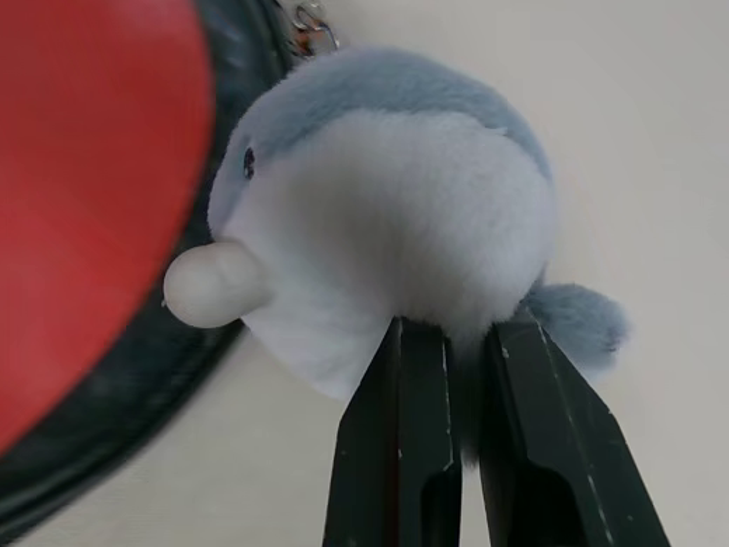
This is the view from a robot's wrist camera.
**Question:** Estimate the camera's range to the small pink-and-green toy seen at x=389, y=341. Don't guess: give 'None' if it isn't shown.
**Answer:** None

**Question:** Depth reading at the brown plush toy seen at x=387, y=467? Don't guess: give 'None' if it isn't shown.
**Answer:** None

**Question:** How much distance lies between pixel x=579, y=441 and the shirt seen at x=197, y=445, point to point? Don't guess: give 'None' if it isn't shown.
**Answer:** None

